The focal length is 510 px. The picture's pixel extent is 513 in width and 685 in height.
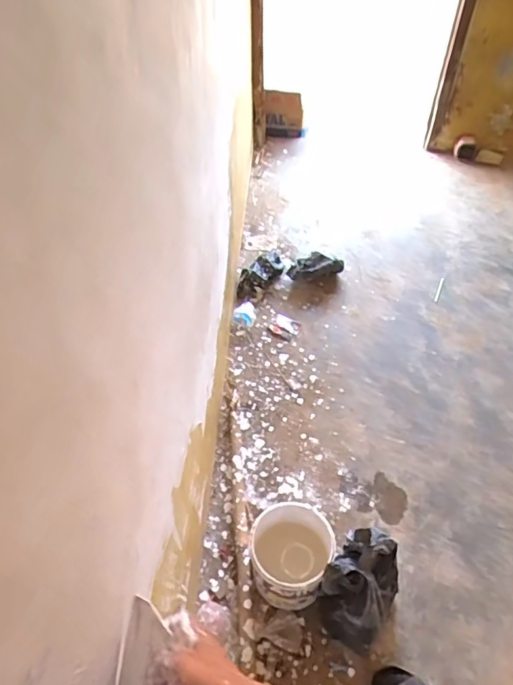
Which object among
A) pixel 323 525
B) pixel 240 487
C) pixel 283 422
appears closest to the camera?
pixel 323 525

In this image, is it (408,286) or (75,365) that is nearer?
(75,365)

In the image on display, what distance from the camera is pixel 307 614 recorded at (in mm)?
1132

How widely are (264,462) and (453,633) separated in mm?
587

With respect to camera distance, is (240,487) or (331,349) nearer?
(240,487)

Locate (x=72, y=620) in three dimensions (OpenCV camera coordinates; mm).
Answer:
(-159, 240, 440)

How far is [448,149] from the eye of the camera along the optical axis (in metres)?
2.338

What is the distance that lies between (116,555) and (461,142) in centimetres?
228.9

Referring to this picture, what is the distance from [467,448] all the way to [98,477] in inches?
47.30

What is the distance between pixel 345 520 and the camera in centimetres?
131.2

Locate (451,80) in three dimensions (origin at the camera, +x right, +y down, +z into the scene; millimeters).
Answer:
(805, -1080, 2095)

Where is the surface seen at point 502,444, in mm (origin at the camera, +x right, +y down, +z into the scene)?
(688, 286, 1420)

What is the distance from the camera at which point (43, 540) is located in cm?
38.1

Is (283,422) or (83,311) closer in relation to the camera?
(83,311)

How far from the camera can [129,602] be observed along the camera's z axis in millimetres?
586

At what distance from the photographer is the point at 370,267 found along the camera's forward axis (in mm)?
1867

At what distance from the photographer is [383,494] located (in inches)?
52.06

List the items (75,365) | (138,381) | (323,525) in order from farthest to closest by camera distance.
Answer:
(323,525) > (138,381) > (75,365)

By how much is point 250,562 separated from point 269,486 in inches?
9.17

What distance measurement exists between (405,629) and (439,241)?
1380 millimetres

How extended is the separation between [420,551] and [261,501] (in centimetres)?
40.9

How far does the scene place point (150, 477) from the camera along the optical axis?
2.333 ft

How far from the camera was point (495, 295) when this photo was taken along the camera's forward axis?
1.824 meters
